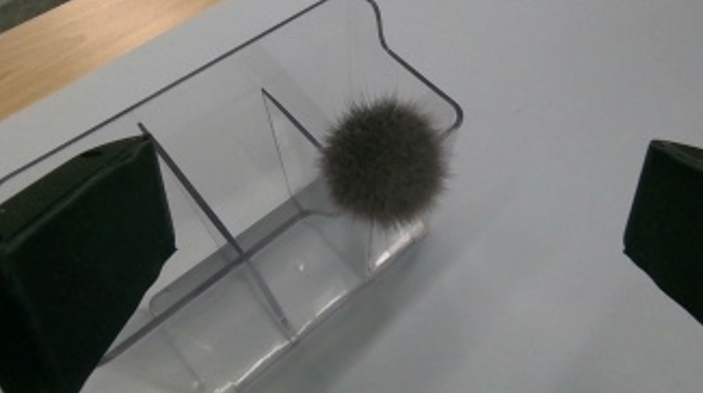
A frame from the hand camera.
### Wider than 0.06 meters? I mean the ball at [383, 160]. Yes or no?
No.

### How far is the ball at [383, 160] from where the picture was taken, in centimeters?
I'd estimate 9.5 centimeters.

